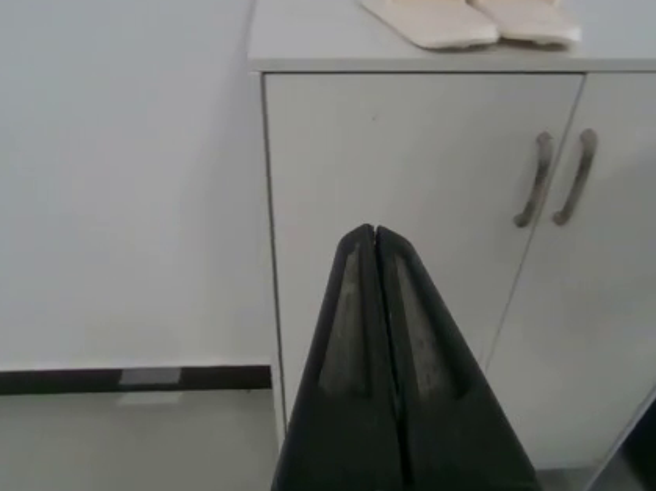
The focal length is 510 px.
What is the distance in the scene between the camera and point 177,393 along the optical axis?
748 millimetres

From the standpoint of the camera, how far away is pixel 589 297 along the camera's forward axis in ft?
1.27

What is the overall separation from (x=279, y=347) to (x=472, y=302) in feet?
0.49

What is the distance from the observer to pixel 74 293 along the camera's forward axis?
24.65 inches

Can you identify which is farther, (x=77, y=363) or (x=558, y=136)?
(x=77, y=363)

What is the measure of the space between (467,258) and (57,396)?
0.66 meters

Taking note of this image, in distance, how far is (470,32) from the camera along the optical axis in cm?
26.5

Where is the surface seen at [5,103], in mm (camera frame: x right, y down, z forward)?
(-294, -129, 471)

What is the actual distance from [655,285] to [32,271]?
2.080ft

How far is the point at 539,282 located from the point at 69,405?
66.4cm

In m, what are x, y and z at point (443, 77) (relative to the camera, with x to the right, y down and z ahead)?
(0.061, -0.088, 0.270)

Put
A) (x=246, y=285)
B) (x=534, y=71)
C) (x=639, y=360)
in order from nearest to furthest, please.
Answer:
(x=534, y=71) → (x=639, y=360) → (x=246, y=285)

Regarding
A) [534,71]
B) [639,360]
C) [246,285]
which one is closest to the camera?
[534,71]

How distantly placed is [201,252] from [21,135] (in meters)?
0.21

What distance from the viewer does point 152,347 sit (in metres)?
0.70

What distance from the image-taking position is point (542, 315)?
1.298 feet

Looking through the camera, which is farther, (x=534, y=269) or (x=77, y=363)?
(x=77, y=363)

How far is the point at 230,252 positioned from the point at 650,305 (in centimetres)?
42.1

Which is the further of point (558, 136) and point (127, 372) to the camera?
point (127, 372)

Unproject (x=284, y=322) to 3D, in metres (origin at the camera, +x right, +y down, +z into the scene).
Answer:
(-0.032, 0.057, 0.373)

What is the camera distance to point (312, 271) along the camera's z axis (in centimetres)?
34.4

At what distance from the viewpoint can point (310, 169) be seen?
0.972 feet

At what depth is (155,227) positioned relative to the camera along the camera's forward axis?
1.860 feet
